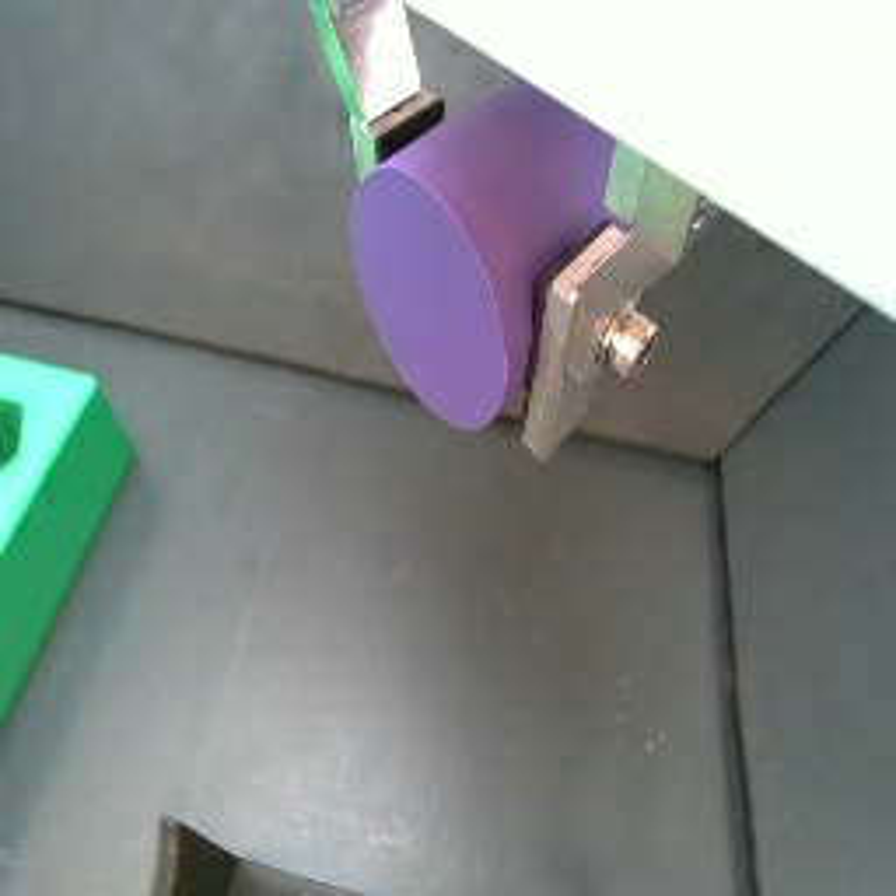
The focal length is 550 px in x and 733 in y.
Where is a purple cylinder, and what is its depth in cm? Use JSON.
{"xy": [456, 236], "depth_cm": 11.2}
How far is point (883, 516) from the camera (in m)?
0.248
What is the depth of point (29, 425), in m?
0.279
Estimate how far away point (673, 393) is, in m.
0.319
